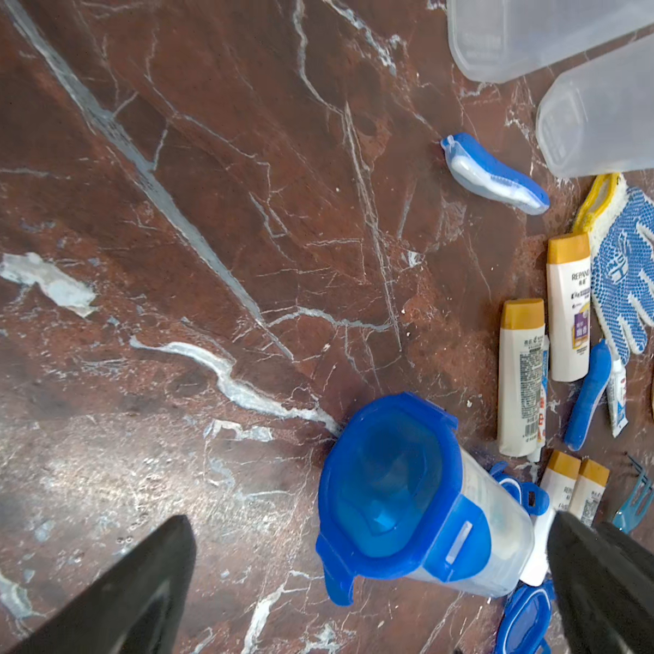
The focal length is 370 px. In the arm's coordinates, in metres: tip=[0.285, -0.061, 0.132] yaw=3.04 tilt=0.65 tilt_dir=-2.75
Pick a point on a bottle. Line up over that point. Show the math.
Bottle: at (521, 337)
Spot straight below the gripper: (242, 391)
Error right in the image ≈ 0.201 m
Error up in the image ≈ 0.007 m
Image right, in the arm's axes = (cos(yaw), sin(yaw)) = (cos(3.04), sin(3.04)) = (-0.995, 0.101)
Image up, in the arm's axes = (-sin(yaw), cos(yaw)) = (-0.101, -0.995)
Move = error right · image right + error up · image up = 0.201 · (-0.995, 0.101) + 0.007 · (-0.101, -0.995) = (-0.201, 0.013) m
Goal = tip + move = (0.285, -0.061) + (-0.201, 0.013) = (0.084, -0.048) m
Length of the move = √((-0.201)² + 0.013²) = 0.201 m
Lined up already (within 0.02 m)? 0.201 ≥ 0.02, so no
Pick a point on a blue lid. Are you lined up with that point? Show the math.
Blue lid: at (401, 523)
Spot straight below the gripper: (242, 391)
Error right in the image ≈ 0.052 m
Error up in the image ≈ -0.051 m
Image right, in the arm's axes = (cos(yaw), sin(yaw)) = (cos(3.04), sin(3.04)) = (-0.995, 0.101)
Image up, in the arm's axes = (-sin(yaw), cos(yaw)) = (-0.101, -0.995)
Move = error right · image right + error up · image up = 0.052 · (-0.995, 0.101) + (-0.051) · (-0.101, -0.995) = (-0.047, 0.056) m
Goal = tip + move = (0.285, -0.061) + (-0.047, 0.056) = (0.238, -0.005) m
Length of the move = √((-0.047)² + 0.056²) = 0.073 m
Lined up (within 0.02 m)? 0.073 ≥ 0.02, so no
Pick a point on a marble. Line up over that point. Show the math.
Marble: at (173, 246)
Spot straight below the gripper: (242, 391)
Error right in the image ≈ -0.026 m
Error up in the image ≈ 0.070 m
Image right, in the arm's axes = (cos(yaw), sin(yaw)) = (cos(3.04), sin(3.04)) = (-0.995, 0.101)
Image up, in the arm's axes = (-sin(yaw), cos(yaw)) = (-0.101, -0.995)
Move = error right · image right + error up · image up = -0.026 · (-0.995, 0.101) + 0.070 · (-0.101, -0.995) = (0.019, -0.072) m
Goal = tip + move = (0.285, -0.061) + (0.019, -0.072) = (0.304, -0.133) m
Length of the move = √(0.019² + (-0.072)²) = 0.074 m
Lined up already (within 0.02 m)? 0.074 ≥ 0.02, so no
